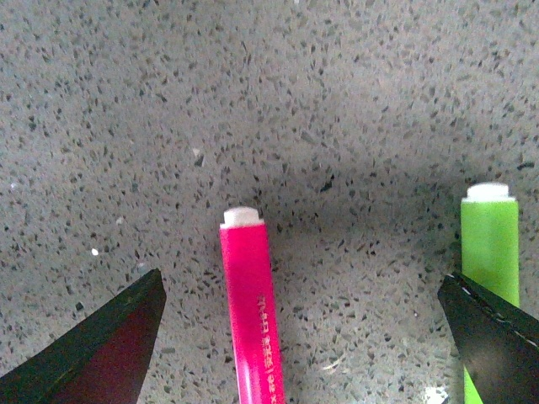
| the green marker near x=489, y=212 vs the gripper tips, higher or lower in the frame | higher |
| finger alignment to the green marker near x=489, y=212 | right: 2.4 in; up: 0.7 in |
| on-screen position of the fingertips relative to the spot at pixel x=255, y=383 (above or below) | above |
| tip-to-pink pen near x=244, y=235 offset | left: 0.6 in; up: 0.3 in; forward: 0.5 in |
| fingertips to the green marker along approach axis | 0.5 in |
